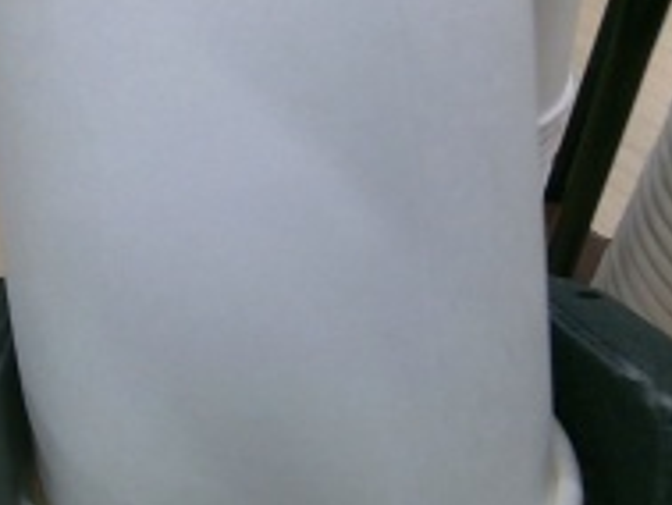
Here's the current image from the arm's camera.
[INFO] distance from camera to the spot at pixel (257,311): 0.062 meters
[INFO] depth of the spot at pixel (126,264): 0.062 meters
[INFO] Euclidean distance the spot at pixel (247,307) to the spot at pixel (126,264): 0.011 meters
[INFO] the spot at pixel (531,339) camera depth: 0.075 meters
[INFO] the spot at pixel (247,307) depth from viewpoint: 0.062 meters
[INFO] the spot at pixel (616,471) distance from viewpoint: 0.082 meters
